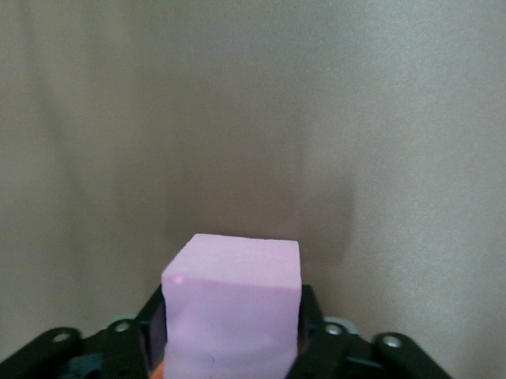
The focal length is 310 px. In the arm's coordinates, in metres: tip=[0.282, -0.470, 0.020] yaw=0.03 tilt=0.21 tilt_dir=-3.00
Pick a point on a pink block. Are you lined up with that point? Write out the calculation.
Pink block: pixel (233, 305)
Going straight down, the gripper lands at: (236, 308)
Gap right in the image: about 0.010 m
Gap up in the image: about 0.019 m
Image right, in the arm's axes = (cos(yaw), sin(yaw)) = (cos(0.03), sin(0.03)) = (1.000, 0.030)
Image up, in the arm's axes = (-sin(yaw), cos(yaw)) = (-0.030, 1.000)
Move = gap right * image right + gap up * image up = 0.010 * (1.000, 0.030) + 0.019 * (-0.030, 1.000) = (0.009, 0.019) m
New position = tip + move = (0.282, -0.470) + (0.009, 0.019) = (0.291, -0.451) m
Length of the move = sqrt(0.009^2 + 0.019^2) = 0.021 m
Lined up (within 0.02 m)? 0.021 >= 0.02, so no
